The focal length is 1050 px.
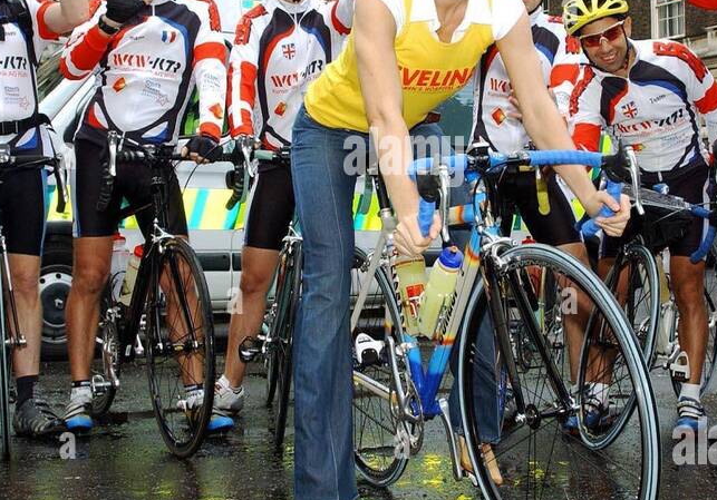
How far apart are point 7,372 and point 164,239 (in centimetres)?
89

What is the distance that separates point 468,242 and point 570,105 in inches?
102

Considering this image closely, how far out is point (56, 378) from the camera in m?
7.30

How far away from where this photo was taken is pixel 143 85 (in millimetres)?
5438

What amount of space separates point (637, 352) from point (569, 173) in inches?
26.7

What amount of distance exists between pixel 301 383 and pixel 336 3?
252 cm

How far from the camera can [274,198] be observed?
5.21m

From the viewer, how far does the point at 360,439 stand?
413 centimetres

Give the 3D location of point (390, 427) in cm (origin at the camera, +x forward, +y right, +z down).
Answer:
(382, 12, 64)

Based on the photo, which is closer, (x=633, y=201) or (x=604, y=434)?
(x=604, y=434)

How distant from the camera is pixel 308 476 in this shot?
3.43m

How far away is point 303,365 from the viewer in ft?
11.5

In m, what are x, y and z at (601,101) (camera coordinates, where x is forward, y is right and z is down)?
(5.57, 1.31, -0.80)

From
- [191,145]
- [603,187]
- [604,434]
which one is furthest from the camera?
[191,145]

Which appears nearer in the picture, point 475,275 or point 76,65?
point 475,275

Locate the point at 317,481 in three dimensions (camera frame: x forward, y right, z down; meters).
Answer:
(3.42, -0.13, 0.74)

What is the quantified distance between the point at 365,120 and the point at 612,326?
1212 millimetres

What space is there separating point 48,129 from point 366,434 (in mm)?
2561

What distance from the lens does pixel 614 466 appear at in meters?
2.53

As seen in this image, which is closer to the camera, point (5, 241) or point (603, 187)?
point (603, 187)

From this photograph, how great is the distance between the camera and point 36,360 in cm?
533

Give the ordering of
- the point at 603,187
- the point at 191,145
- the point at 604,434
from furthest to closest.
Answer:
the point at 191,145 → the point at 603,187 → the point at 604,434

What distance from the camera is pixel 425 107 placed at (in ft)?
11.5
